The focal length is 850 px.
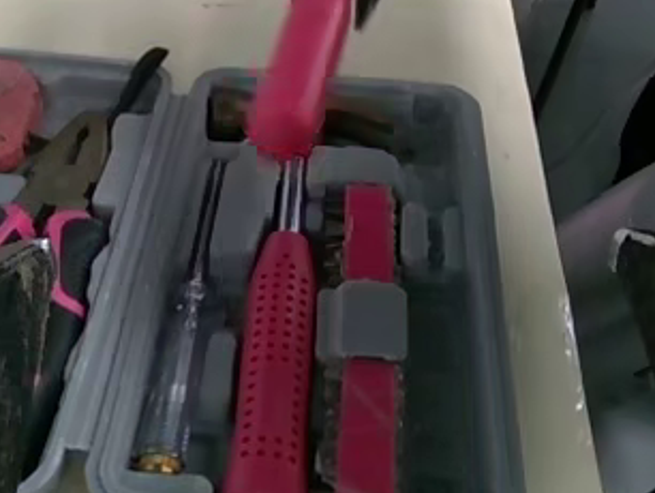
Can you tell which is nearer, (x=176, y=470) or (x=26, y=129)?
(x=176, y=470)

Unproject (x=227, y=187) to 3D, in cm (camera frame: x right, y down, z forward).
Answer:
(-3.6, -2.1, 30.2)

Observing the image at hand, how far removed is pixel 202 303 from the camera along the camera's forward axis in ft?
0.895

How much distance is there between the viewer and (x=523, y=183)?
1.104 feet

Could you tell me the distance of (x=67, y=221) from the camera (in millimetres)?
281

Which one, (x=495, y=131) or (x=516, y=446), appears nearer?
(x=516, y=446)

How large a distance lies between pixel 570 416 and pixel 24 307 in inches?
8.37

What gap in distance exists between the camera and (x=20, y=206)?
0.285 metres

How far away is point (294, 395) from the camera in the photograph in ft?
0.818

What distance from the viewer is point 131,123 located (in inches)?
12.61

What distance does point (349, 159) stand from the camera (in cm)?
31.5

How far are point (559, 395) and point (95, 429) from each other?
143mm

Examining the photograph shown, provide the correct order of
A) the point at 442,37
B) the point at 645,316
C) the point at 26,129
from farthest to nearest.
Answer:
1. the point at 442,37
2. the point at 26,129
3. the point at 645,316

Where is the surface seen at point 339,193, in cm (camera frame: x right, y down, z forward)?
(0.4, -1.9, 30.7)

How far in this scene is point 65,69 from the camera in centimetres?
34.1

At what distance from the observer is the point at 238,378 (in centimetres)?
26.0

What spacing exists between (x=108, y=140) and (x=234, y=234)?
6.9 cm

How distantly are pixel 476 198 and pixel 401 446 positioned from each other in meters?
0.102

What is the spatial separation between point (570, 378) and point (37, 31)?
282 mm

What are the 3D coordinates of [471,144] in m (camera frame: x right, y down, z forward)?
(0.054, -0.039, 0.324)

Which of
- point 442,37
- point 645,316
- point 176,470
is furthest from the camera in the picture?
point 442,37

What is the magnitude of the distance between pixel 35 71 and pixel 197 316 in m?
0.144

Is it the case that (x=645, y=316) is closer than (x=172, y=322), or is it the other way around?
(x=645, y=316)
